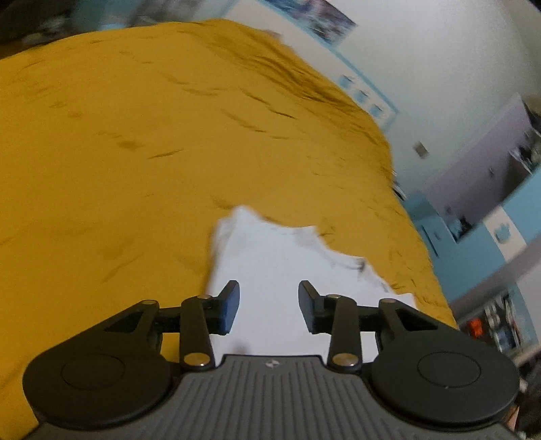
Point to a mustard-yellow bedspread, then give the depth in meters.
=> x=118, y=152, 0.28 m
Is the point at x=305, y=343 set back farther from the camera than the point at x=416, y=236?
=> no
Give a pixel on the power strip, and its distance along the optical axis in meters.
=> This image doesn't seem to have a power strip in it.
